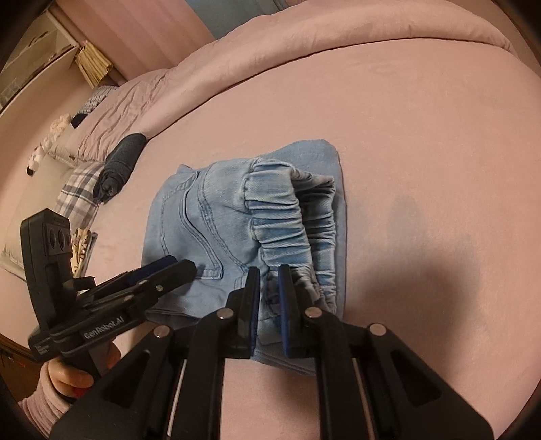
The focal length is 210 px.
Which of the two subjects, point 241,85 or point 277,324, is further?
point 241,85

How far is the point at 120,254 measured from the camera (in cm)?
30.8

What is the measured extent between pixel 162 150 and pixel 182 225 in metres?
0.388

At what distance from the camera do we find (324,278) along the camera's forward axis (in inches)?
4.89

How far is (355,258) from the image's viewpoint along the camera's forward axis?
128mm

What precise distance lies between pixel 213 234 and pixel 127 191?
1.512 feet

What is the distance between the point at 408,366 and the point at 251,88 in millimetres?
465

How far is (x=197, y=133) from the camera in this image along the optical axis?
0.375 meters

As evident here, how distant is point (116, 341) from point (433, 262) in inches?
14.89

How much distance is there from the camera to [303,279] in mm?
112

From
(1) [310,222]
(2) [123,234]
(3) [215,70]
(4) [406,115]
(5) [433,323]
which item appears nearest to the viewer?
(5) [433,323]

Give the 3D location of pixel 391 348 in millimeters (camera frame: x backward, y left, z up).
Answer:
(-53, -42, -45)

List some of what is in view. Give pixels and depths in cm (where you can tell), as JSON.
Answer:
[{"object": "plaid cloth", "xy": [76, 193]}, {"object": "dark rolled garment", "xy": [118, 166], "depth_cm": 47.3}]

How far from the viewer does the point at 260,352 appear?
4.46 inches

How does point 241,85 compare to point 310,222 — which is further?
point 241,85

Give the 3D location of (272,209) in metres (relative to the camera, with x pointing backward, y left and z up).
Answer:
(-0.121, -0.001, 0.007)

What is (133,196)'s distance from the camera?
40.4 centimetres

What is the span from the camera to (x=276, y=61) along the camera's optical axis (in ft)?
1.192
